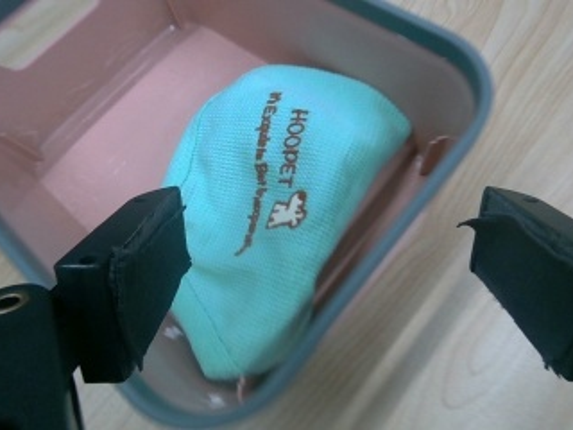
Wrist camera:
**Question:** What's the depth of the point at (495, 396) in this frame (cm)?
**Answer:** 19.2 centimeters

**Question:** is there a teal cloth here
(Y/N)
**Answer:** Y

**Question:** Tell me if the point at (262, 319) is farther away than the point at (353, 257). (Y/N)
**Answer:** N

